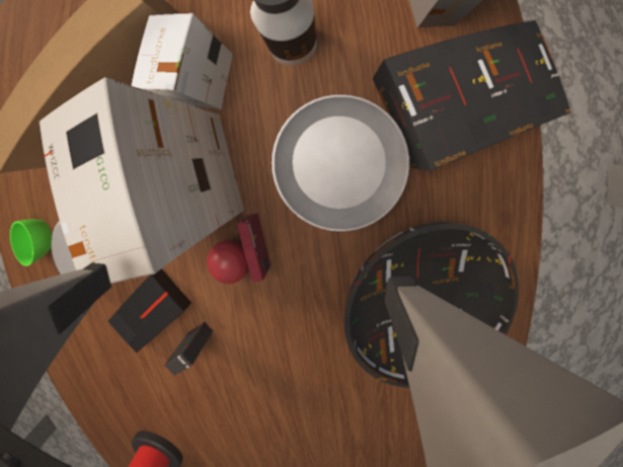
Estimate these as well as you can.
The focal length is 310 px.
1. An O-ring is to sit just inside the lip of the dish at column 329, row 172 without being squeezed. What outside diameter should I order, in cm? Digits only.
10
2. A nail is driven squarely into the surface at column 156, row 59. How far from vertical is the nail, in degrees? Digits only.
0
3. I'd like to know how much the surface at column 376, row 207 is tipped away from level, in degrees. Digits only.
70
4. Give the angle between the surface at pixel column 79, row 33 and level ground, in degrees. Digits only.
0
